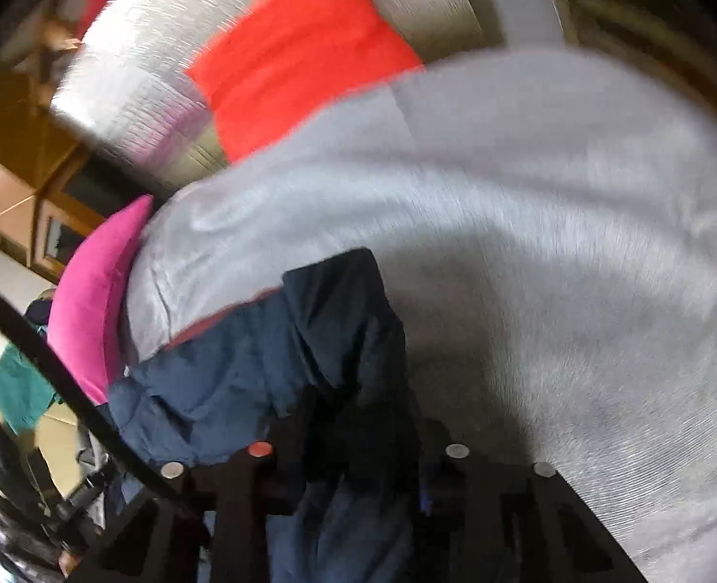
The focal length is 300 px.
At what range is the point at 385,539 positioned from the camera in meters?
0.07

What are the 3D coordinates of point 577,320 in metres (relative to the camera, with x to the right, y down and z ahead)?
(0.105, 0.012, 0.113)

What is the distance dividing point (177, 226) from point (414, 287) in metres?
0.43

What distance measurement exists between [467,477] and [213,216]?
440 millimetres

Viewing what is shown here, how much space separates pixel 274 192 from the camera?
1.043 feet

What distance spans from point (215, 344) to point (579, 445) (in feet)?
0.61

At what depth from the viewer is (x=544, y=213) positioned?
138 mm

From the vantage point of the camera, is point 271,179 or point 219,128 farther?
point 219,128

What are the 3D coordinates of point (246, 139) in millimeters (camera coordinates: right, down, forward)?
(-205, -288, 473)

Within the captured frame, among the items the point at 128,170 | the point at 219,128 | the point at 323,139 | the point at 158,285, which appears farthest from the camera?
the point at 128,170

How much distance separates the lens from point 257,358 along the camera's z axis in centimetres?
13.5

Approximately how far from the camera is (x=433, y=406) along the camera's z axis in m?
0.13

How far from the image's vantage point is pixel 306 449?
3.14 inches

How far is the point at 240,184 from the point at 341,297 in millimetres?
349

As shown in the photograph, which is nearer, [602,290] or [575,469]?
[575,469]

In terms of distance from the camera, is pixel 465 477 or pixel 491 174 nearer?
pixel 465 477

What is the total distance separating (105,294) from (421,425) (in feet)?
1.83

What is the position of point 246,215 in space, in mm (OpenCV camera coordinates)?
(-139, -97, 343)

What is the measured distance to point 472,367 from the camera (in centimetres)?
13.2

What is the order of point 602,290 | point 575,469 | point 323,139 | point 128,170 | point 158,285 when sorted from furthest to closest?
1. point 128,170
2. point 158,285
3. point 323,139
4. point 602,290
5. point 575,469

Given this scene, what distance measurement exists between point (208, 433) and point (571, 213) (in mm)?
231

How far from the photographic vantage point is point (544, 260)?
0.436 ft

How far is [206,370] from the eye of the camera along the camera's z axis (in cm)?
14.0
